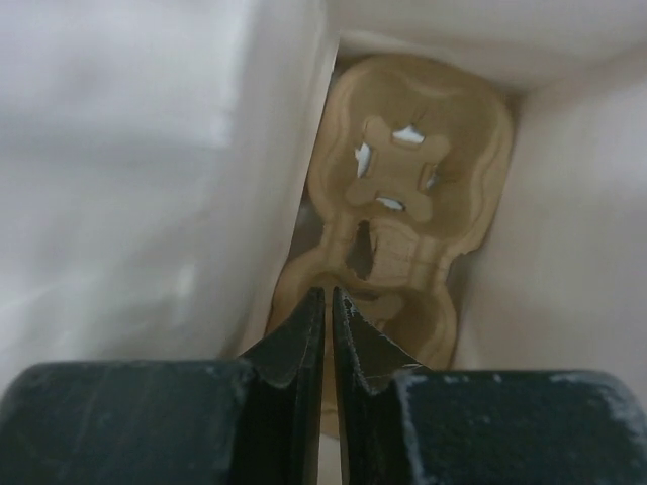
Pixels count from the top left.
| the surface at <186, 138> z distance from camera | 97 millimeters. |
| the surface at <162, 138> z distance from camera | 97 millimeters. |
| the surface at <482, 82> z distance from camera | 216 millimeters. |
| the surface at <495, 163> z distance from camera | 221 millimeters. |
